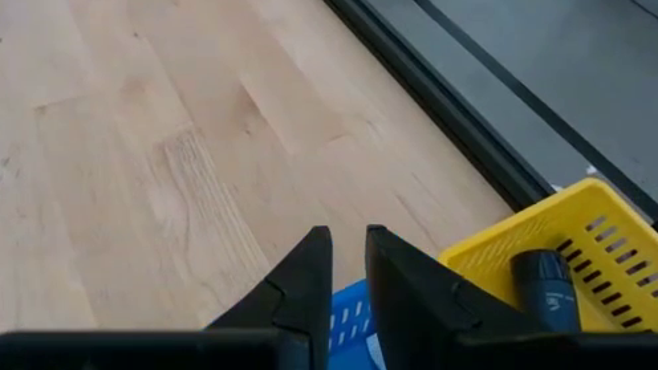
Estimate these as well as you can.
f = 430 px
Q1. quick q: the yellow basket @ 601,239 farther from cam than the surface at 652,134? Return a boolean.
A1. False

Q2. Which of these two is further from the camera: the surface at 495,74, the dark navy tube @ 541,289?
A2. surface at 495,74

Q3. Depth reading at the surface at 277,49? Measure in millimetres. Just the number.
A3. 341

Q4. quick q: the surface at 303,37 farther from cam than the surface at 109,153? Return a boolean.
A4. True

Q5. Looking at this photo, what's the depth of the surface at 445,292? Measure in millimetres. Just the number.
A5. 70

